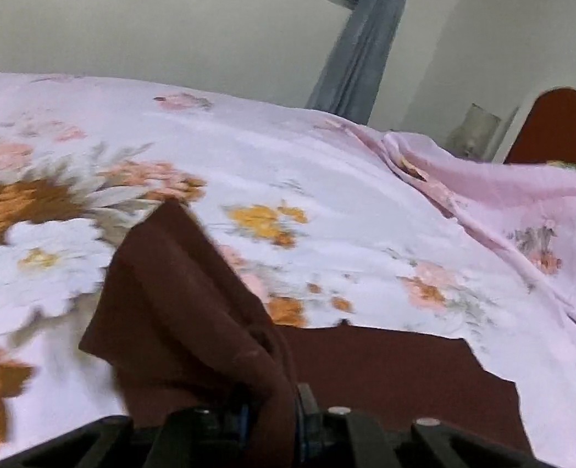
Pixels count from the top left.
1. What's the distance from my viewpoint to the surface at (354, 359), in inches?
12.4
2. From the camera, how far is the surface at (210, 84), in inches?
63.3
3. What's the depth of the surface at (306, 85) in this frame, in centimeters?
175.8
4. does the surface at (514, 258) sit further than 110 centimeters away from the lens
No.
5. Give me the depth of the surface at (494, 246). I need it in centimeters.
66.5
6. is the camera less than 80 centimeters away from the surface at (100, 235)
Yes.
